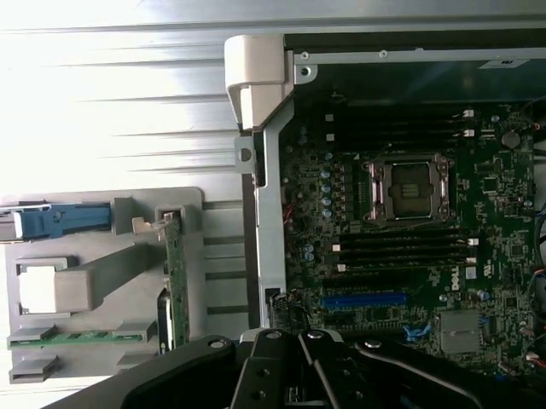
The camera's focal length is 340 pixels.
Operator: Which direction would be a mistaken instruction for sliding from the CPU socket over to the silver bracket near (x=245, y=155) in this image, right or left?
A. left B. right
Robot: B.
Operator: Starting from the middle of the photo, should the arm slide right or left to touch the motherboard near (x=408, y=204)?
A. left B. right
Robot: B.
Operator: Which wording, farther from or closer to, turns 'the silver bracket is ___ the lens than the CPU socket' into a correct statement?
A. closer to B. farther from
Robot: A.
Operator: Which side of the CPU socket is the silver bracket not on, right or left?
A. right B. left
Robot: A.
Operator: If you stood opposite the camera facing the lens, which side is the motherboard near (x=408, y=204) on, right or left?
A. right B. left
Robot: B.
